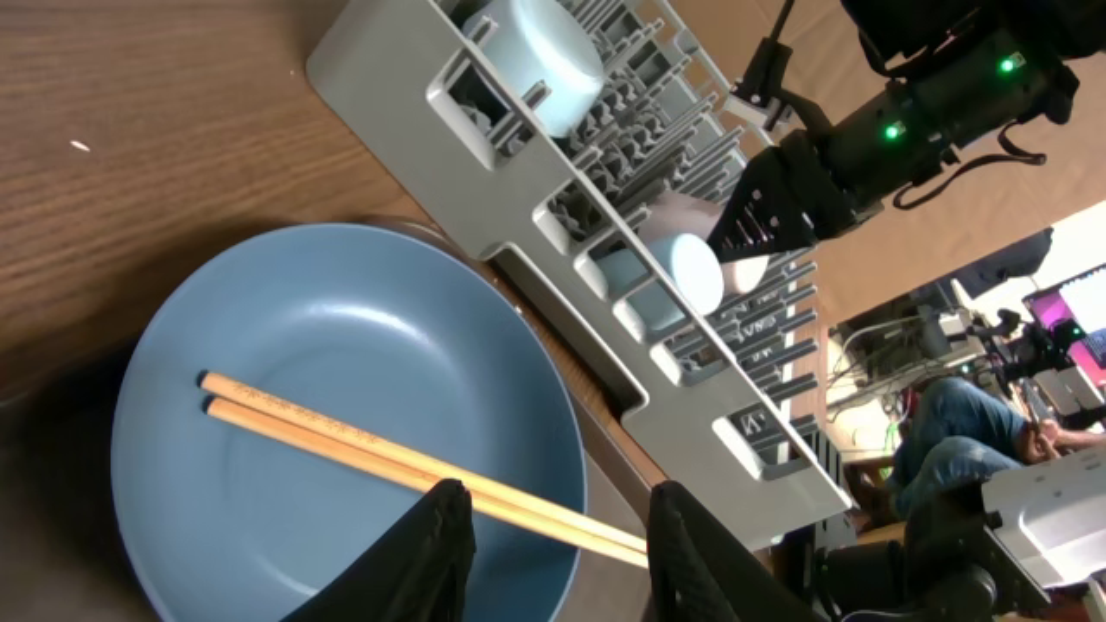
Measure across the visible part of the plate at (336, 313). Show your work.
True size: about 19.2 cm
Edge pixels: (112, 483), (532, 333)
Size in the image = sqrt((532 - 112)^2 + (483 - 333)^2) = 446 px
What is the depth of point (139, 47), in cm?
28.3
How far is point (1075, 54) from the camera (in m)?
0.273
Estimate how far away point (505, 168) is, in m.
0.341
